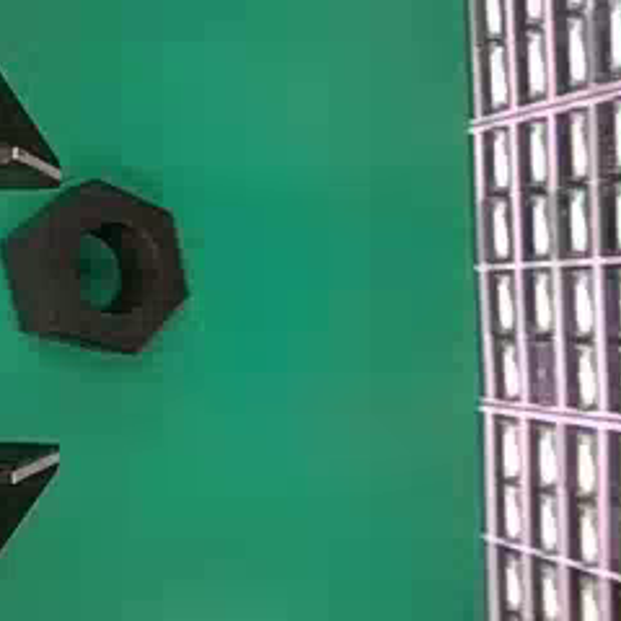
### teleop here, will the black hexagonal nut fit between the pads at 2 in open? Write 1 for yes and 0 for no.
0

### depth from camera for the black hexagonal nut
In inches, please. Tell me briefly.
Estimated at 11.5 in.

